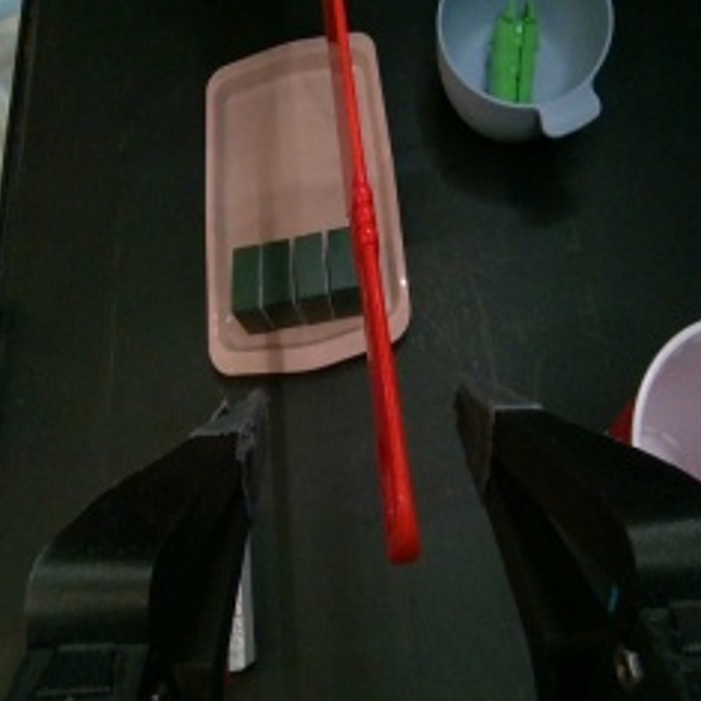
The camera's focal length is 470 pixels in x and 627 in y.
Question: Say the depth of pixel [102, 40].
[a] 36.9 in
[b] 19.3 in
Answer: b

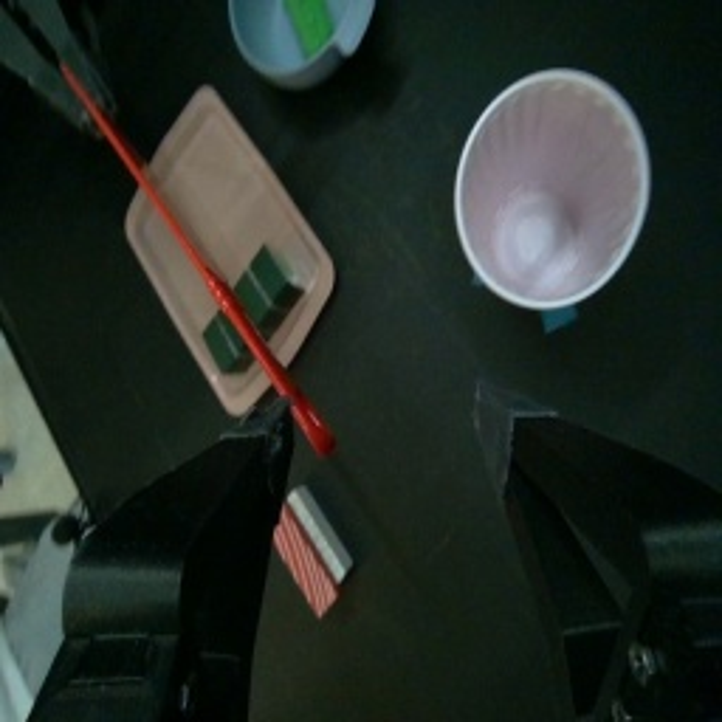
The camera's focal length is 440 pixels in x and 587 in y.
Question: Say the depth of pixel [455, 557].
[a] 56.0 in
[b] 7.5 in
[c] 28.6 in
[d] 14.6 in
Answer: d

